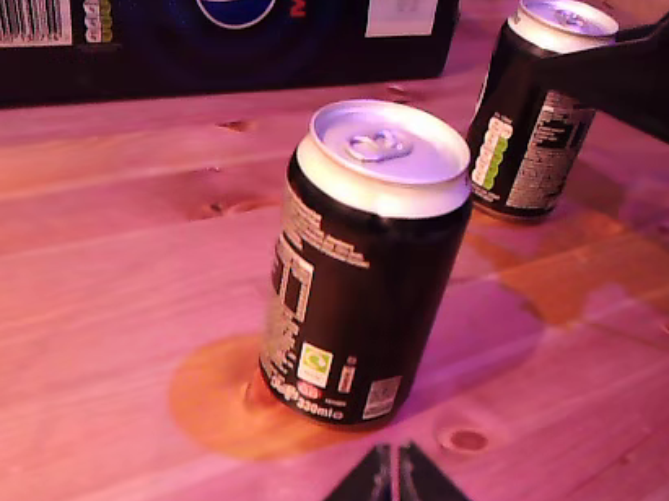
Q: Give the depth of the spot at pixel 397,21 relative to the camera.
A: about 21.6 inches
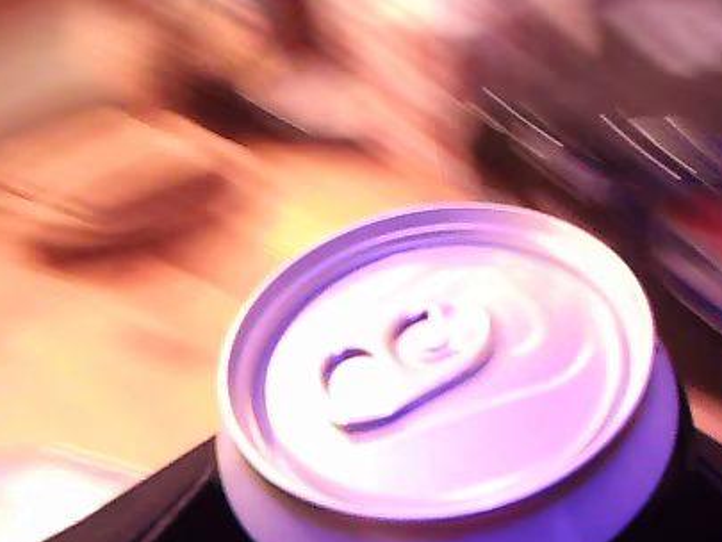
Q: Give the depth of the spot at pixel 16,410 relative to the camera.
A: about 19.3 inches
